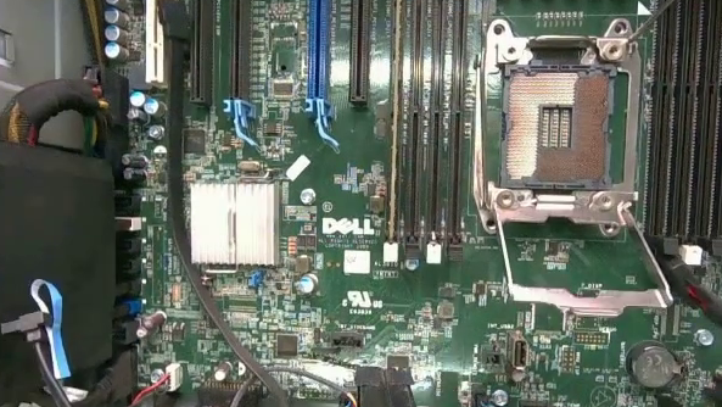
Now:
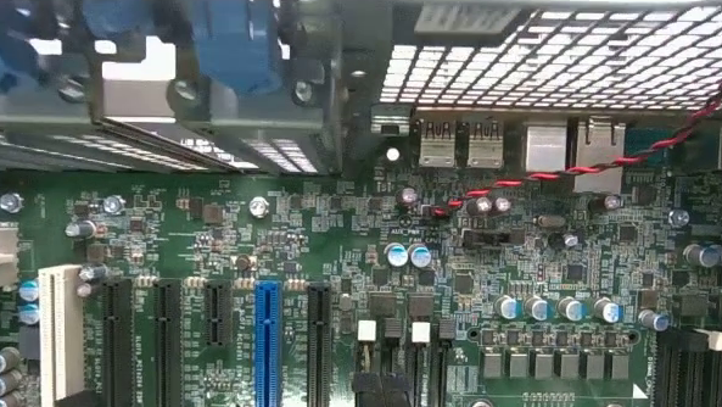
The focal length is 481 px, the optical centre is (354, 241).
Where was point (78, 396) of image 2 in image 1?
[173, 2]
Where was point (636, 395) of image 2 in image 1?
[639, 12]
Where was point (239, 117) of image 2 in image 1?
out of view
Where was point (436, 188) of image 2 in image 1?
out of view
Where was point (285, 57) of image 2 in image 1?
out of view
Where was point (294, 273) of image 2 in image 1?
out of view
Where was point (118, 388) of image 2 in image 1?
[203, 13]
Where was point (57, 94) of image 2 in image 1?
out of view
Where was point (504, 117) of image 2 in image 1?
out of view
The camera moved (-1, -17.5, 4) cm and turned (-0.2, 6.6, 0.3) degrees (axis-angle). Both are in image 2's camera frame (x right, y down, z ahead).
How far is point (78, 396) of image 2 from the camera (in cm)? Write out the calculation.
In image 1: (173, 2)
Lens distortion: small
With the camera's turn undone = (173, 2) rotated by (0.2, -6.6, -0.3) degrees = (105, -12)
Parallax in y = -12 − 396 = -408 px
Pixels from centre = -12 − 241 = -253 px
Depth = (focal length × move down − pixels from centre × move ahead) / parallax = (481 × (-17.5) − (-253) × 4) / (-408) = (-8417.5 − (-1012)) / (-408) = -7405.5 / (-408) = 18.2 cm
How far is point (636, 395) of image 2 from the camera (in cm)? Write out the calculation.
In image 1: (639, 12)
Lens distortion: small
With the camera's turn undone = (639, 12) rotated by (0.2, -6.6, -0.3) degrees = (568, 22)
Parallax in y = 22 − 395 = -373 px
Pixels from centre = 22 − 241 = -219 px
Depth = (focal length × move down − pixels from centre × move ahead) / parallax = (481 × (-17.5) − (-219) × 4) / (-373) = (-8417.5 − (-876)) / (-373) = -7541.5 / (-373) = 20.2 cm
